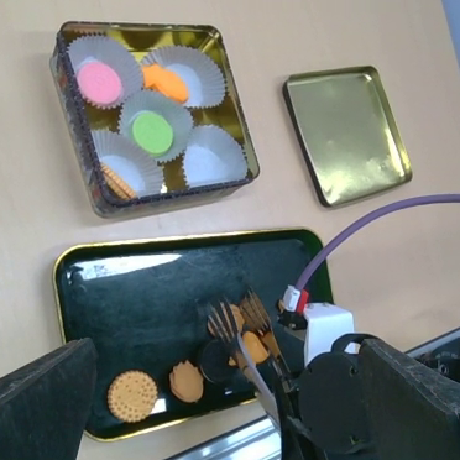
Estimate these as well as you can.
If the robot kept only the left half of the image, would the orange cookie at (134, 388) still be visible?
yes

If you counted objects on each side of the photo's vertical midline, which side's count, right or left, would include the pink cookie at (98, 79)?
left

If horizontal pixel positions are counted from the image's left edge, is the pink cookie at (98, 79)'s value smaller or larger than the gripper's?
smaller

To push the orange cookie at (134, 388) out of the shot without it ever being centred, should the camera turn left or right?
right

